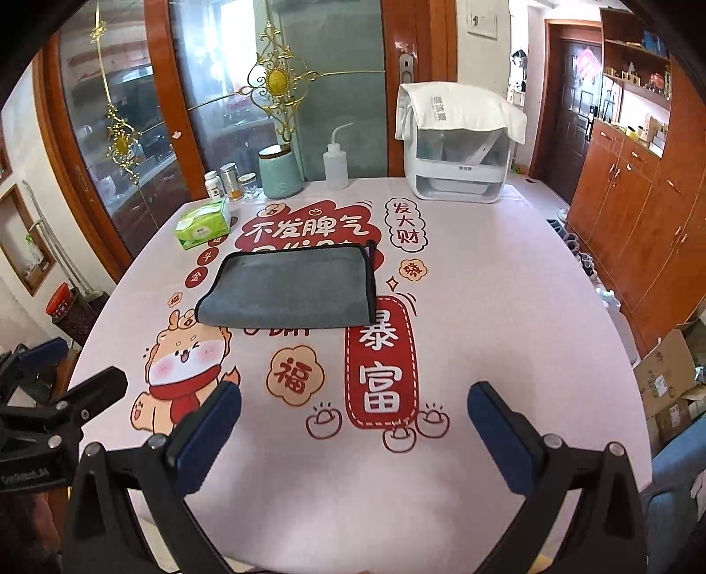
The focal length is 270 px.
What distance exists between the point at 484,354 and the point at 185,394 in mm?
449

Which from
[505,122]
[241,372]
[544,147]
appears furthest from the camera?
[544,147]

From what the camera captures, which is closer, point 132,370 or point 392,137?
point 132,370

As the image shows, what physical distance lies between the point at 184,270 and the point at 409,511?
0.620m

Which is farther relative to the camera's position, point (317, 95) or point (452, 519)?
point (317, 95)

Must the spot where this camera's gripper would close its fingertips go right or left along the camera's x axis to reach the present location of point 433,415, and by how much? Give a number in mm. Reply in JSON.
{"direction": "right", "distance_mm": 98}

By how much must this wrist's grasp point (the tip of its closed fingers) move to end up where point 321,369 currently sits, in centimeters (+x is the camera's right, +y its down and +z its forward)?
(-4.6, 5.3, 22.9)

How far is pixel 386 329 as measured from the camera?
0.394 meters

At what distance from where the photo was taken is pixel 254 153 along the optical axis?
713 mm

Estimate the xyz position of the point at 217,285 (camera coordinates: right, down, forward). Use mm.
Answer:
(-256, -35, 461)

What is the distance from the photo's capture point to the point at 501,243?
0.512 meters

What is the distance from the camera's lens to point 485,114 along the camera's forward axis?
1.413 feet

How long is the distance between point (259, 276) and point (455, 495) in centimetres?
45.8

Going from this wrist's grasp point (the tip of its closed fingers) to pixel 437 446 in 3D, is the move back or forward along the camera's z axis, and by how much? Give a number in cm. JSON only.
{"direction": "forward", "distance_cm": 14.9}

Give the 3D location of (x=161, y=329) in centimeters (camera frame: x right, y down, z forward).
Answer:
(-37.0, 4.9, 42.0)

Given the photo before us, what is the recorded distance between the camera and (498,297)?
0.417 metres

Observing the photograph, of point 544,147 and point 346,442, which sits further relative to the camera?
point 544,147

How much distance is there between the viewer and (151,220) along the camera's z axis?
111.5cm

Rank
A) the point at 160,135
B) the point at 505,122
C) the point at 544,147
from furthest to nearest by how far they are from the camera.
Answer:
1. the point at 544,147
2. the point at 160,135
3. the point at 505,122

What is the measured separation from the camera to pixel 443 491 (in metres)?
0.241

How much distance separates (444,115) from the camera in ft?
1.462

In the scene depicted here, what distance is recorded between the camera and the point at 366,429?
11.83 inches

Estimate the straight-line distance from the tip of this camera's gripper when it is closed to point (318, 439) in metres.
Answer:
0.213

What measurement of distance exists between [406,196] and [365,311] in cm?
41.8

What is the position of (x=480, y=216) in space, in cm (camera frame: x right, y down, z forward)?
(30.7, -21.2, 58.3)

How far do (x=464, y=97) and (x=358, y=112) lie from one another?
12.63 inches

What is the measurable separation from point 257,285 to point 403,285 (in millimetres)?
250
